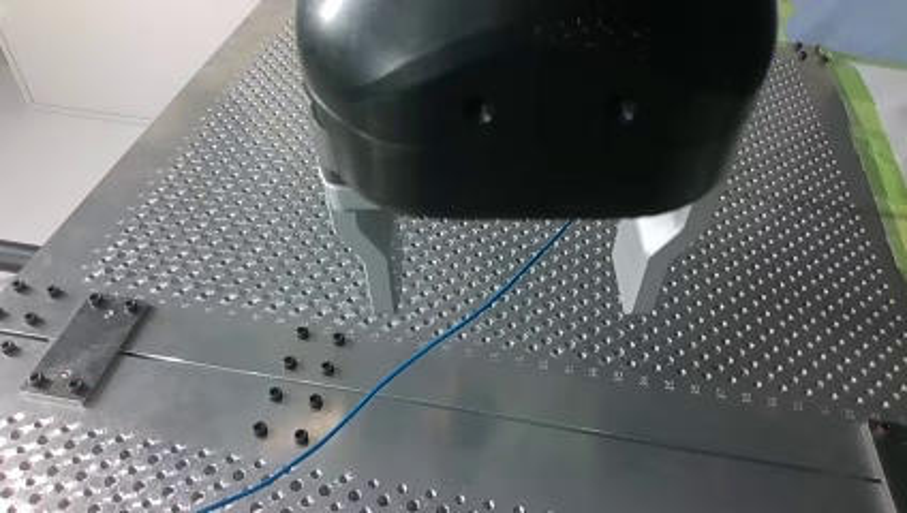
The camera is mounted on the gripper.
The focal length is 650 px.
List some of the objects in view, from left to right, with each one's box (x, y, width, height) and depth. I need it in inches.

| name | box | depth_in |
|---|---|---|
| metal plate | [0, 357, 883, 156] | 18.0 |
| metal plate | [21, 297, 127, 109] | 19.3 |
| green tape | [832, 56, 75, 222] | 30.6 |

